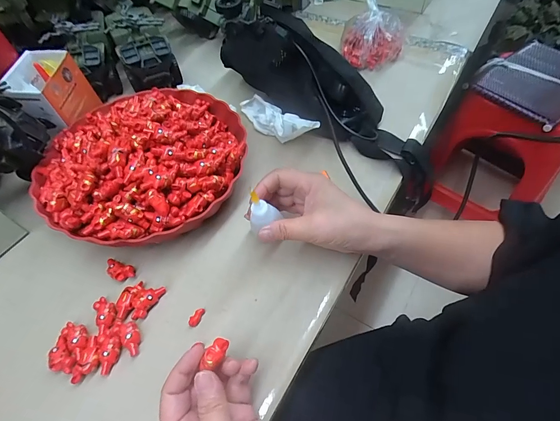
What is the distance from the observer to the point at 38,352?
0.31 meters

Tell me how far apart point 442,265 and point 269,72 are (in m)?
0.32

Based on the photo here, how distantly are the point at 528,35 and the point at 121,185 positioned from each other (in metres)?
1.47

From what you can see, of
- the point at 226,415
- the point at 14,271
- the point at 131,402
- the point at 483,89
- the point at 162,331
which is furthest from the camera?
the point at 483,89

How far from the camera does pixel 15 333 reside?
0.32 meters

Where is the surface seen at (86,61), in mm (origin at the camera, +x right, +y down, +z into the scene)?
(-287, -221, 480)

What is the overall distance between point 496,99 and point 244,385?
93.5 centimetres

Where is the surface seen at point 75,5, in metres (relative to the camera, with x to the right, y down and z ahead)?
(-0.334, -0.334, 0.529)

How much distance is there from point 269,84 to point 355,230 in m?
0.26

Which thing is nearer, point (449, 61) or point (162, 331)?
point (162, 331)

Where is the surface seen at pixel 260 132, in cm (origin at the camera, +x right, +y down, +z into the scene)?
(-2.9, -11.1, 46.3)

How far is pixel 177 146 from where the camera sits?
348 mm

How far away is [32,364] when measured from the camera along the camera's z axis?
301mm

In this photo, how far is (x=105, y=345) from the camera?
294 mm

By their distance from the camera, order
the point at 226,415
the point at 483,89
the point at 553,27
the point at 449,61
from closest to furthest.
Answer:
the point at 226,415 → the point at 449,61 → the point at 483,89 → the point at 553,27

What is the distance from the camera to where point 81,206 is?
0.32m

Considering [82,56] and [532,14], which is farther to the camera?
[532,14]

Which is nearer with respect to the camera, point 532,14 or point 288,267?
point 288,267

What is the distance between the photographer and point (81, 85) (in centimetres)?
45.4

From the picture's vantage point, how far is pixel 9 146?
0.36 metres

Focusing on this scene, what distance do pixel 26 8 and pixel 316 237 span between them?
561 millimetres

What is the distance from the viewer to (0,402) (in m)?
0.28

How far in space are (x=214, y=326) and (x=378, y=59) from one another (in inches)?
18.74
